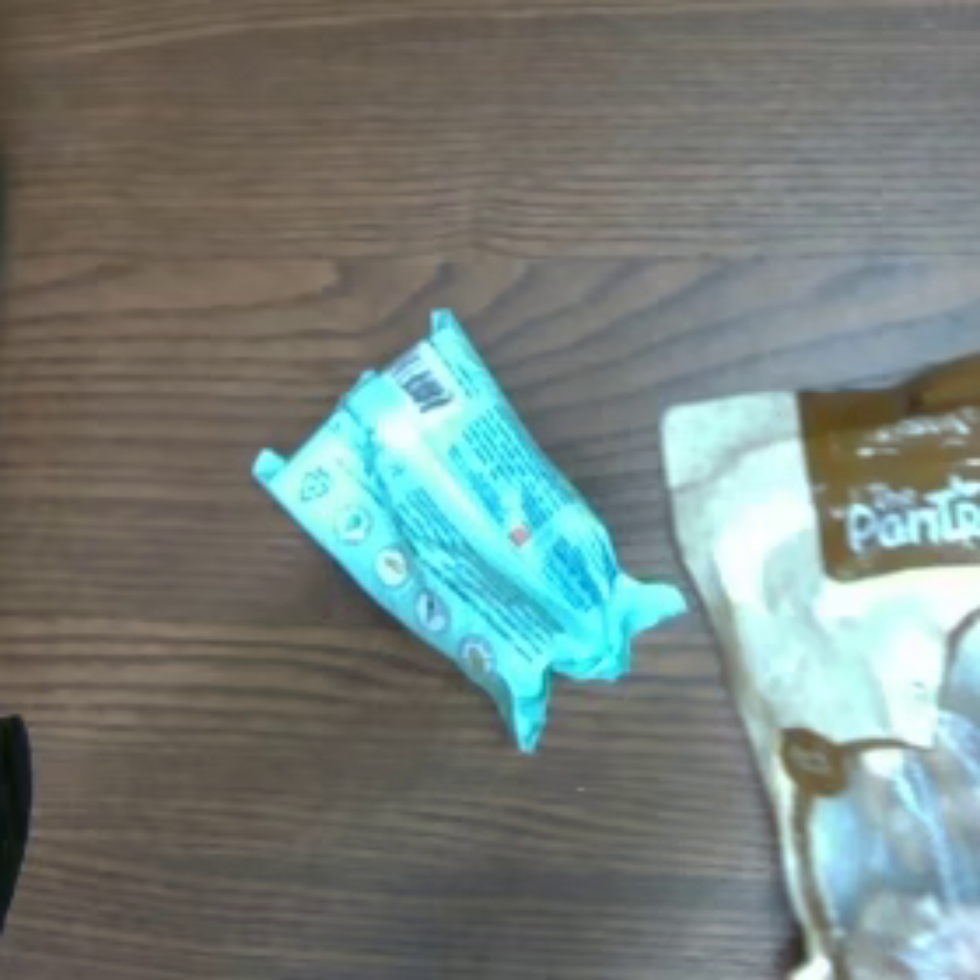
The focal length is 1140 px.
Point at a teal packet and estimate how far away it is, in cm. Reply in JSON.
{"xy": [425, 491], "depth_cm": 33.9}
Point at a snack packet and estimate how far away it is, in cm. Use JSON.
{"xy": [939, 526], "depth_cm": 32.5}
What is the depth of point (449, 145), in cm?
39.4
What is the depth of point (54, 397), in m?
0.39
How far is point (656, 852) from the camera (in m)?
0.34
